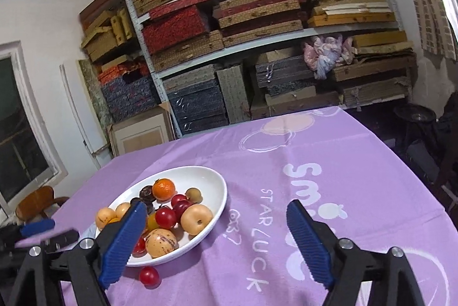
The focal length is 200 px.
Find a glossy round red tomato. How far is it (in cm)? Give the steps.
Position in the image: (165, 217)
Opposite edges: (157, 209), (174, 226)
Span in pixels = sqrt((174 - 157)**2 + (226 - 209)**2) = 24 px
Physical span ~ 3.3 cm
Depth = focal length * physical span / span in pixels = 200 * 3.3 / 24 = 27.5 cm
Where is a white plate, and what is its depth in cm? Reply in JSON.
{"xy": [203, 178], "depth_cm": 39.6}
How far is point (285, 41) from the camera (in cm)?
120.1
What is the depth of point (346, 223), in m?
0.213
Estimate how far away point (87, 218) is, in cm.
43.3
